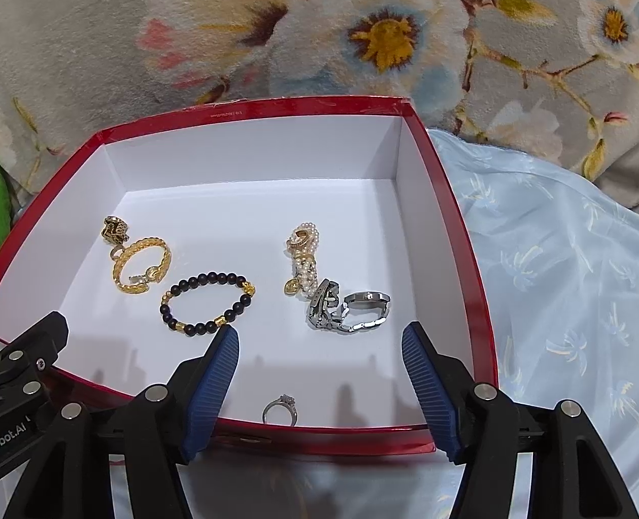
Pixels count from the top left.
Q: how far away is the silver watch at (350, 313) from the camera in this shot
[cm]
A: roughly 21.4 cm
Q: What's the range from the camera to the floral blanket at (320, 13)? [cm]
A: roughly 23.4 cm
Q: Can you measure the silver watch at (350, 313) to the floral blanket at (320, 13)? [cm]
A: roughly 27.3 cm
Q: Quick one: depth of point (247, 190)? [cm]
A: roughly 30.9 cm
